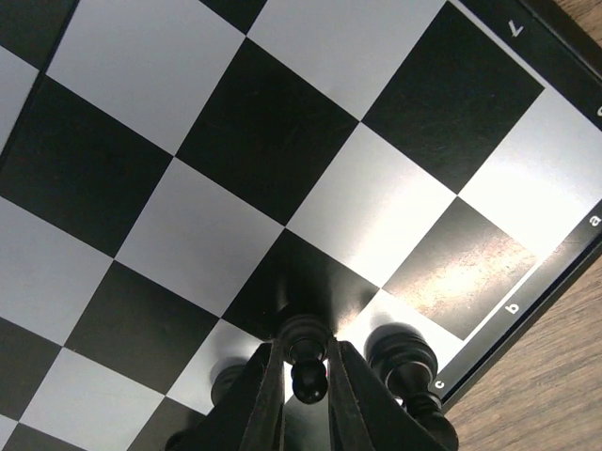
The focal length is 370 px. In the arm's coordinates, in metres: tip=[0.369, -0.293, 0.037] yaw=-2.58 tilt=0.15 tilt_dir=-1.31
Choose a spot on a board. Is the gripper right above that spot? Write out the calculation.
Board: pixel (224, 168)
Spot straight below the gripper: (307, 362)
Error right in the image ≈ -0.020 m
Error up in the image ≈ 0.049 m
Image right, in the arm's axes = (cos(yaw), sin(yaw)) = (cos(-2.58), sin(-2.58)) = (-0.846, -0.533)
Image up, in the arm's axes = (-sin(yaw), cos(yaw)) = (0.533, -0.846)
Move = error right × image right + error up × image up = -0.020 × (-0.846, -0.533) + 0.049 × (0.533, -0.846) = (0.043, -0.031) m
New position = tip + move = (0.369, -0.293) + (0.043, -0.031) = (0.412, -0.324) m
Length of the move = √(0.043² + (-0.031)²) = 0.053 m
Lined up (within 0.02 m)? 0.053 ≥ 0.02, so no
